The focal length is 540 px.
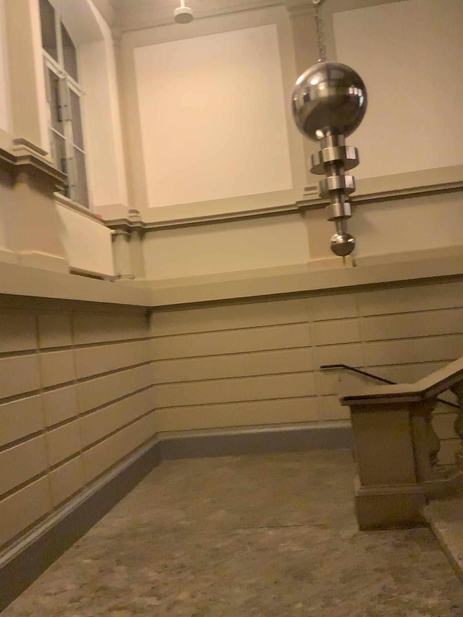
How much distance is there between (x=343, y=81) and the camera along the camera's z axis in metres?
3.95

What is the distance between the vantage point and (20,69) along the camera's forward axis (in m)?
4.38

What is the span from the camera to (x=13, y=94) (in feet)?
14.0

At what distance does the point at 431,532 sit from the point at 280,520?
1138 mm

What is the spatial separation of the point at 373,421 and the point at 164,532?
5.93ft

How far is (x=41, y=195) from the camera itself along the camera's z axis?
452cm

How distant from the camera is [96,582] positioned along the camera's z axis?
344 centimetres

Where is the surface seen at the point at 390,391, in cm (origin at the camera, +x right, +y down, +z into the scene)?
(119, 62, 401)

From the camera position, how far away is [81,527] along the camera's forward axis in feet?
14.4

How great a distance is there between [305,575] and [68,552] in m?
1.79

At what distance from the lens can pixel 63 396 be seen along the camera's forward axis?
14.7 ft

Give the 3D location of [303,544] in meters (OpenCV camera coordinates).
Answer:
(0.49, 1.62, 3.70)

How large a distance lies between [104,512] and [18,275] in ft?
7.30

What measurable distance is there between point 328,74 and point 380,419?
2577 millimetres

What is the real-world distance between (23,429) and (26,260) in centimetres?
133

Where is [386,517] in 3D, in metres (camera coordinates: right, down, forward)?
(1.11, 1.51, 3.89)

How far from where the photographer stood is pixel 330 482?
16.1 feet

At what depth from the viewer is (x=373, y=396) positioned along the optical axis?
13.2 feet
